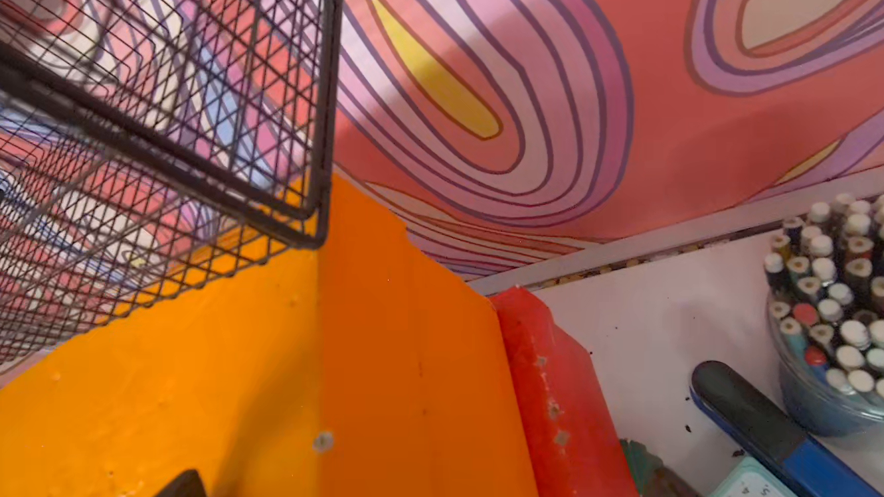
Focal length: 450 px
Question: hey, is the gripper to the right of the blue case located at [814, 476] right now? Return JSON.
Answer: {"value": false}

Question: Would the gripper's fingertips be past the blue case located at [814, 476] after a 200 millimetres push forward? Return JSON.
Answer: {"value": true}

